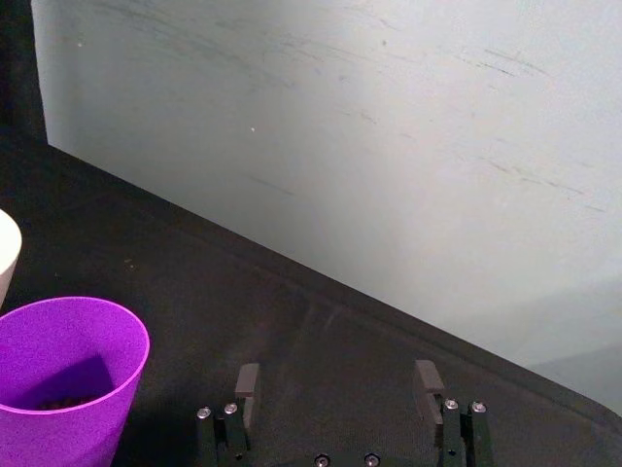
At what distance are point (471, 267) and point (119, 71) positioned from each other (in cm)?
76.9

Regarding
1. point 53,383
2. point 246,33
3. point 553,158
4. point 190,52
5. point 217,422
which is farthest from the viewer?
point 190,52

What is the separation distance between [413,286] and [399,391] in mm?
424

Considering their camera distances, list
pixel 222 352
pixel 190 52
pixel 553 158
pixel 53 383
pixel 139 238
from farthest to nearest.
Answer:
pixel 190 52, pixel 553 158, pixel 139 238, pixel 222 352, pixel 53 383

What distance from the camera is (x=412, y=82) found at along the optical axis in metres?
0.594

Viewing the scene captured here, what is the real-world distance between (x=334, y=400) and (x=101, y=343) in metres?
0.170

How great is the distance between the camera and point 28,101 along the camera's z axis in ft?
2.356

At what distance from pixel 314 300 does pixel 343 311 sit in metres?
0.031

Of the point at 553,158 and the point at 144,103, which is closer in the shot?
the point at 553,158

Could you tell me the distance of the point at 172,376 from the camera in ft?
0.880

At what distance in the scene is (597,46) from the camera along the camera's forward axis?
508 millimetres

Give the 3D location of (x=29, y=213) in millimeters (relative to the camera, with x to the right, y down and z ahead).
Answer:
(-271, -20, 366)

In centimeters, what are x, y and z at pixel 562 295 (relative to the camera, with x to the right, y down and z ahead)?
(42.5, 10.3, 64.0)

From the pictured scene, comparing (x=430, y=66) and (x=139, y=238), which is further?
(x=430, y=66)

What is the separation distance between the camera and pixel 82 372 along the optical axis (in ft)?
0.667

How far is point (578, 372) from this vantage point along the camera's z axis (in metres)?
0.683

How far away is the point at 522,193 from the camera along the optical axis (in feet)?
1.972

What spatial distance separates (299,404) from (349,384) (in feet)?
0.156

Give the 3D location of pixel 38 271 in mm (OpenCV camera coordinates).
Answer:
(-225, 31, 313)

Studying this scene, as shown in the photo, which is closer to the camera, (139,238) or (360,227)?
(139,238)

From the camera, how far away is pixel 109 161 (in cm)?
84.4

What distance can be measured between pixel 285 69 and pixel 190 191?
319 mm

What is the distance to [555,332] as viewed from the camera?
66.7 centimetres
